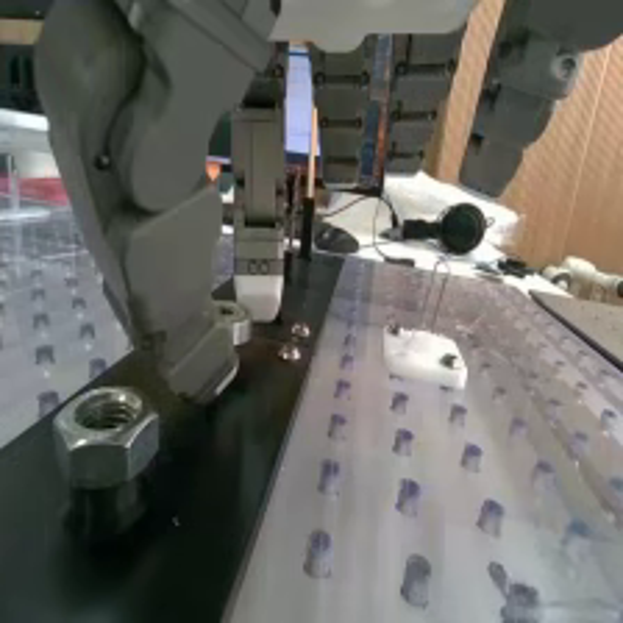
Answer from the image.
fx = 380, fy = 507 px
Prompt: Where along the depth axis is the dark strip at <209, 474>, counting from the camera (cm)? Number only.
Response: 10.1

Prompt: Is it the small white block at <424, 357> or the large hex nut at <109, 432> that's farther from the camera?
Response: small white block

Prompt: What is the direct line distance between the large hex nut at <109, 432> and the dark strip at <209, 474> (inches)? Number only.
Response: 1.2

